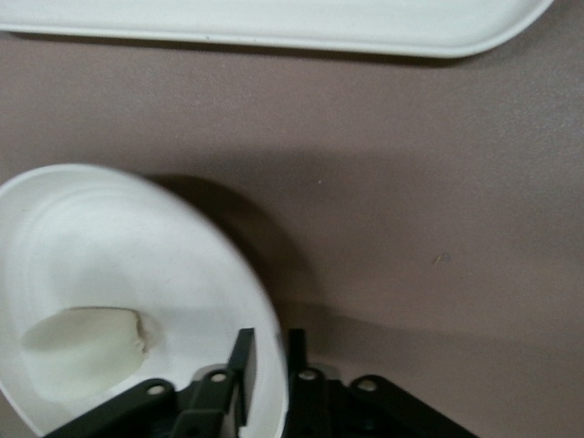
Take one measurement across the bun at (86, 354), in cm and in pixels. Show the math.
True span ≈ 5.1 cm
Edge pixels: (74, 307), (98, 395)
Span in the image = √((98 - 74)² + (395 - 307)²) = 91 px
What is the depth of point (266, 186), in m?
0.174
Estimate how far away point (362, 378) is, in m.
0.113
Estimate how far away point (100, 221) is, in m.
0.187
